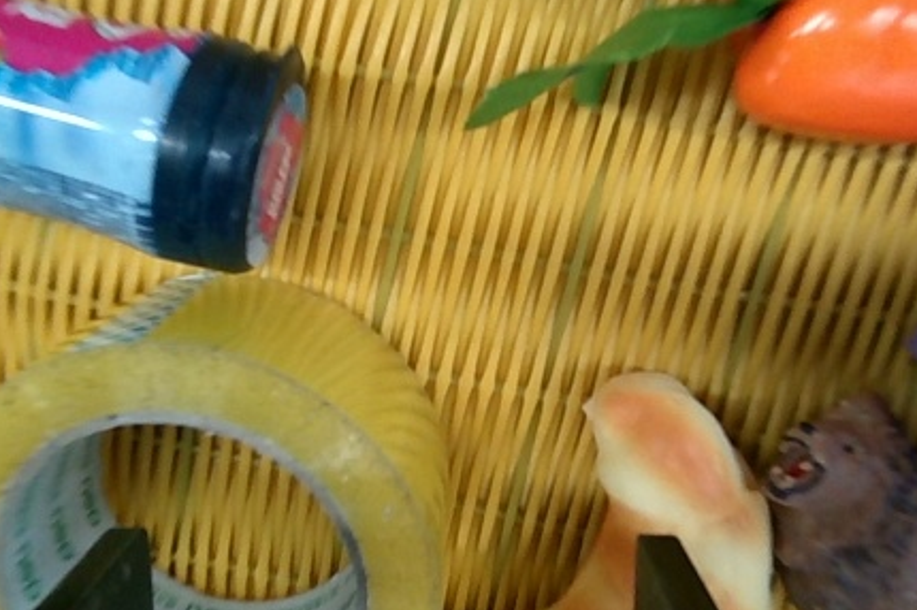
Query: Which sideways direction, as seen in the image, moves the gripper away from the tape at (x=195, y=538)?
Result: right
Query: Seen from the wrist camera, is moving the tape at (x=195, y=538) toward the toy lion at (x=909, y=559) a move to the right or to the left?
Result: right
Query: For the gripper to avoid the toy lion at (x=909, y=559), is the correct image-space direction down or up?
Result: up
